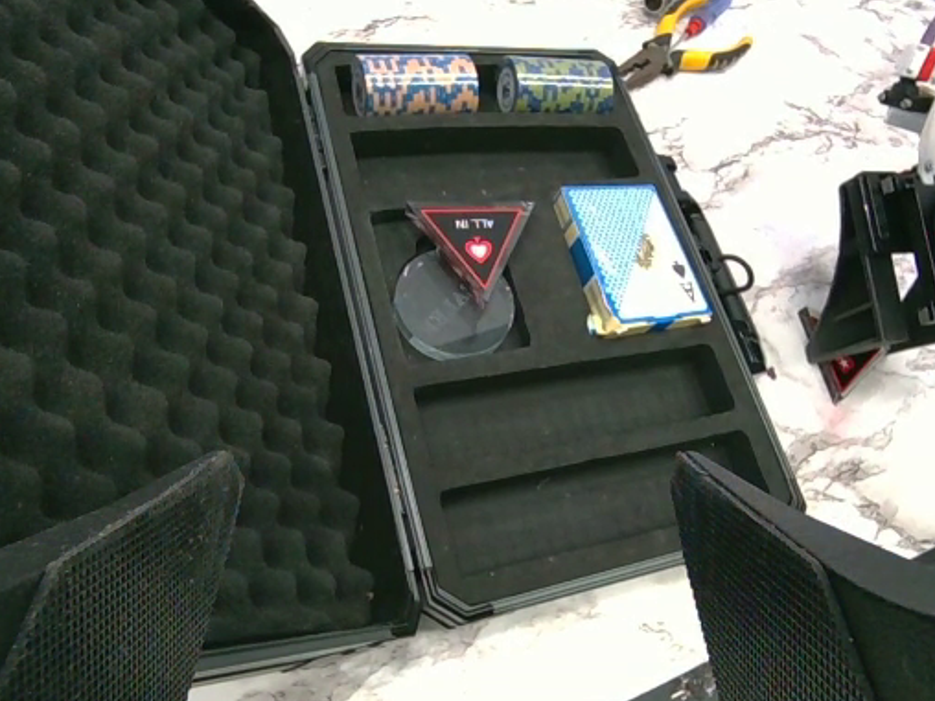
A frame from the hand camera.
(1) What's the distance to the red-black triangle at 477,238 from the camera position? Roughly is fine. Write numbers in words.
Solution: Thirty-eight centimetres.
